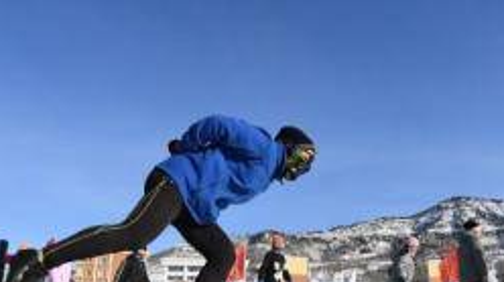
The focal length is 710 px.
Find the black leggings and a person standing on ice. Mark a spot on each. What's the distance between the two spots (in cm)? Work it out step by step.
Black leggings: pixel (147, 230), depth ~ 304.2 cm
Person standing on ice: pixel (190, 209), depth ~ 325.6 cm
Gap in the image plane ~ 18.0 cm
Depth gap = 325.6 - 304.2 = 21.4 cm
Total distance = sqrt(gap in the image plane**2 + depth gap**2) = sqrt(18.0**2 + 21.4**2) = 28.0 cm
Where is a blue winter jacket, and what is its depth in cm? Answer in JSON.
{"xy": [222, 165], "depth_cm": 330.2}
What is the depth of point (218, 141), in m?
3.261
